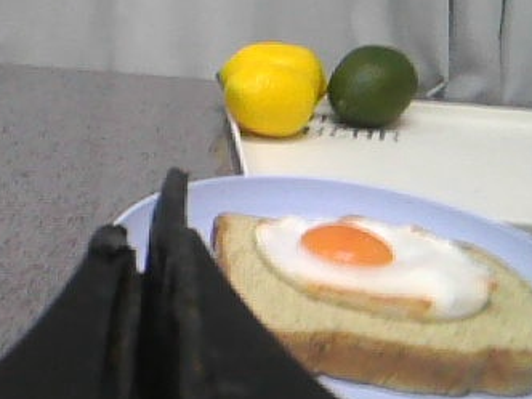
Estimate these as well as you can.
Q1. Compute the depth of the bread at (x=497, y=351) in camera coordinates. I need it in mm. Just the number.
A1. 304

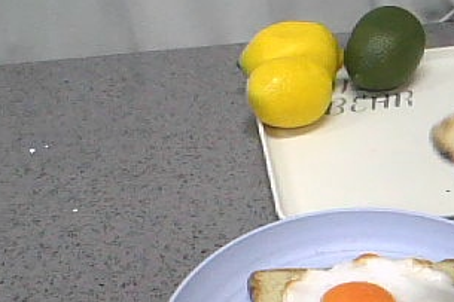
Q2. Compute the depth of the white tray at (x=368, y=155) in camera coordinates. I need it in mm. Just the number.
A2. 576

